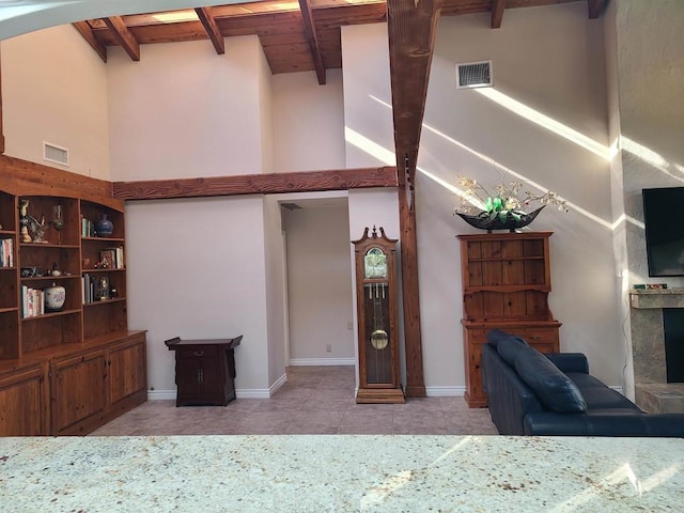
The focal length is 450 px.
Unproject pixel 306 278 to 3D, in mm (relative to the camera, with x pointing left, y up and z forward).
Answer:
(563, -345, 7031)

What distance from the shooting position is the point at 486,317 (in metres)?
4.94

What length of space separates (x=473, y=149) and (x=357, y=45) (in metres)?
1.83

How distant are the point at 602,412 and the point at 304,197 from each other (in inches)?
157

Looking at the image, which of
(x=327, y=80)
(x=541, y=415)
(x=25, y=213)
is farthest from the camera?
(x=327, y=80)

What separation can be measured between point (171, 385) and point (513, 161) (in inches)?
188

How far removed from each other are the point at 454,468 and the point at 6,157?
4.52 meters

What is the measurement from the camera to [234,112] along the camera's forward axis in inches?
209

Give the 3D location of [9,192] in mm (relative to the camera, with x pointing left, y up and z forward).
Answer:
(2845, 543, 3818)

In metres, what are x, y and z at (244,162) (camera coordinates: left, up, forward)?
(1.16, 1.11, 5.29)

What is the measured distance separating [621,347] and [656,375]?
1.33 feet

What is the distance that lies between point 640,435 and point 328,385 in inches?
152

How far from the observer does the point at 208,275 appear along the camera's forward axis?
5.30 m

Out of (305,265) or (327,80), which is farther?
(305,265)

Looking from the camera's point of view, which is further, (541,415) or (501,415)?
(501,415)

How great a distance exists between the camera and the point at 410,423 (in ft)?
13.8

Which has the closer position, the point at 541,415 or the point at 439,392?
the point at 541,415

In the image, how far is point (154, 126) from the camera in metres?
5.41

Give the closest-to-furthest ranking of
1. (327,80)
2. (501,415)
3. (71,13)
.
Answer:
1. (71,13)
2. (501,415)
3. (327,80)

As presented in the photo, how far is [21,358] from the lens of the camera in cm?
374

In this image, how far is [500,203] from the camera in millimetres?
4715

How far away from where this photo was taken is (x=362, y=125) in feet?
17.2

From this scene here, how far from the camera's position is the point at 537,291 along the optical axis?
4.93 metres
